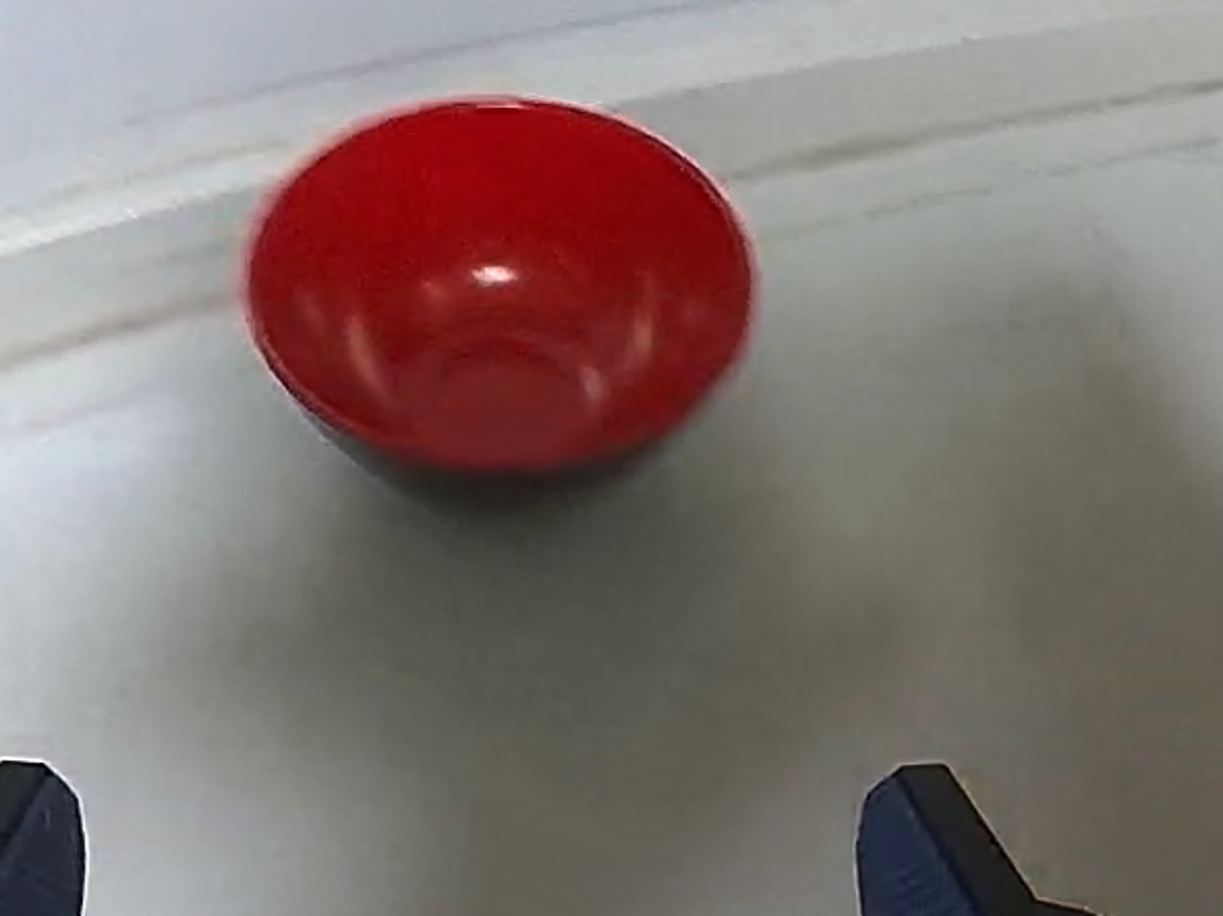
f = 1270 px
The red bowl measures 12.2cm across.
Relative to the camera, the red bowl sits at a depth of 34.8cm.
